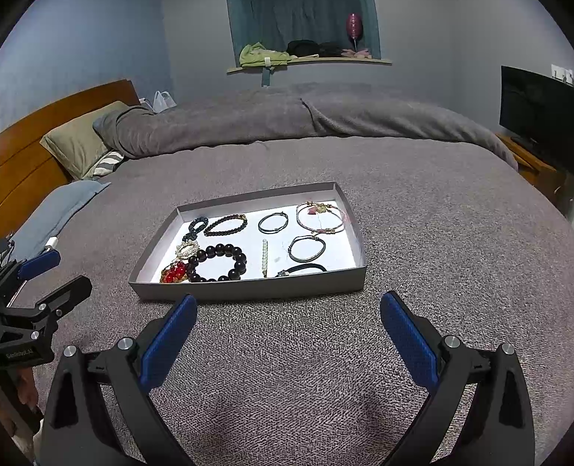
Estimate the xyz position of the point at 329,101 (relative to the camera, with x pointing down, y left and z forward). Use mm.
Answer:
(-455, -147, 688)

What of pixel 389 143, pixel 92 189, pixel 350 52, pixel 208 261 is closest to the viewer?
pixel 208 261

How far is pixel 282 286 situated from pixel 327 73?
2253 millimetres

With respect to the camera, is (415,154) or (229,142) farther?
(229,142)

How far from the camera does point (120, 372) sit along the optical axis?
0.04 m

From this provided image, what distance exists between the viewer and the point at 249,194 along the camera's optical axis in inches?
14.82

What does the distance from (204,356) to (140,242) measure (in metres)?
0.28

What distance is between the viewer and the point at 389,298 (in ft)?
0.31

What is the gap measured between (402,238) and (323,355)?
7.47 inches

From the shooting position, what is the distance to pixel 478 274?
0.20 metres

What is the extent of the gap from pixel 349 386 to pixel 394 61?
2.51 m

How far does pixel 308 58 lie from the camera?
1706 mm

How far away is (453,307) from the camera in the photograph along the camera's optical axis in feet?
0.60

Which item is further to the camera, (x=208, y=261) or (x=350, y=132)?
(x=350, y=132)

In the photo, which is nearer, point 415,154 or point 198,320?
point 198,320

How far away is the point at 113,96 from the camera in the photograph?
42.17 inches

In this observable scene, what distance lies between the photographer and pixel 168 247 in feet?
1.14

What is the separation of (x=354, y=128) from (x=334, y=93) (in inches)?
17.39

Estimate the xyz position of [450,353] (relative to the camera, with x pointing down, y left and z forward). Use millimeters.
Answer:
(40, -54, 53)

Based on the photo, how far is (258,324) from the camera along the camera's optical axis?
216 mm

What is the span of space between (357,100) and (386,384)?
819 millimetres

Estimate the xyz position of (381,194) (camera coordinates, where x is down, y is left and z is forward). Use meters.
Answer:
(-0.070, -0.169, 0.381)

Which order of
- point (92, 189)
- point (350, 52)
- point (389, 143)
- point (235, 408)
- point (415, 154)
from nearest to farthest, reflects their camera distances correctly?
point (235, 408) < point (415, 154) < point (389, 143) < point (92, 189) < point (350, 52)
